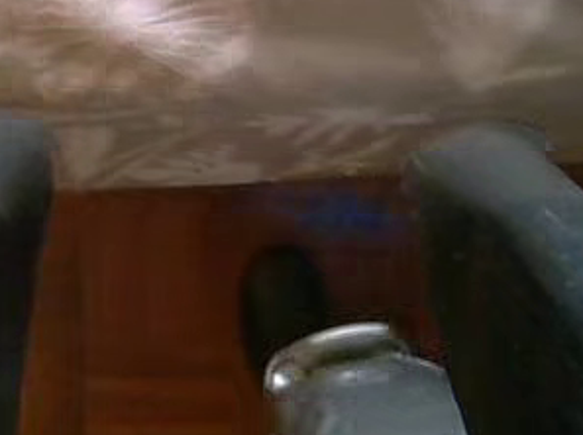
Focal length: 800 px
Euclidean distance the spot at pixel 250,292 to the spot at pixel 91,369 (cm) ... 17
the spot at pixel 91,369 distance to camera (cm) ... 73
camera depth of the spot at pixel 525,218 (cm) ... 8
